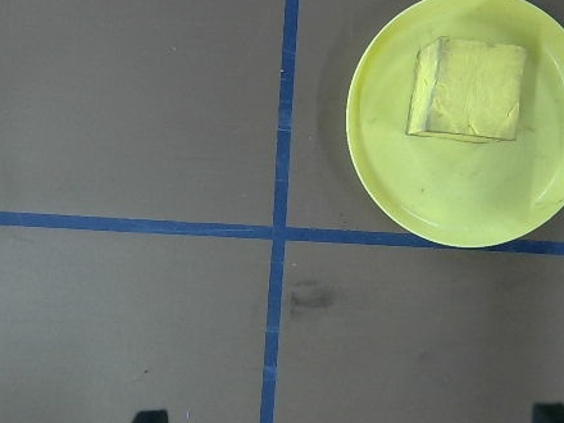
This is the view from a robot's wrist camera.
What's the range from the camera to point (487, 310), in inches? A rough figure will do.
about 18 inches
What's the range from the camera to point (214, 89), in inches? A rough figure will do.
about 17 inches
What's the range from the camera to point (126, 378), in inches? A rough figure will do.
about 18 inches
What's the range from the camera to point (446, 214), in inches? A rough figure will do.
about 17 inches
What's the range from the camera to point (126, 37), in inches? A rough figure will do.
about 17 inches
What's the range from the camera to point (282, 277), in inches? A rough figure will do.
about 18 inches
